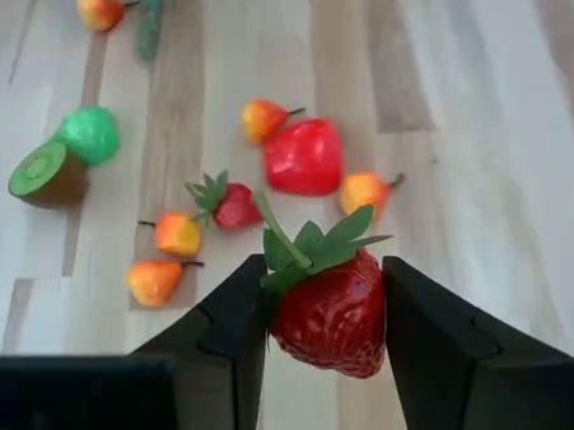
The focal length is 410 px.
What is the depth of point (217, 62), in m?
0.338
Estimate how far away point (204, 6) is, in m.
0.363
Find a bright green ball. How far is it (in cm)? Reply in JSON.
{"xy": [87, 134], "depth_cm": 30.5}
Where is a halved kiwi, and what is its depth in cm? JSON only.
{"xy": [45, 174], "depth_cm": 27.6}
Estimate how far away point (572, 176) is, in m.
0.270
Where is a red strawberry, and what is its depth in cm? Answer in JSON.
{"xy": [326, 308], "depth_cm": 8.8}
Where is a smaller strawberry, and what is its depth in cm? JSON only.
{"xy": [231, 204], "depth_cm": 26.3}
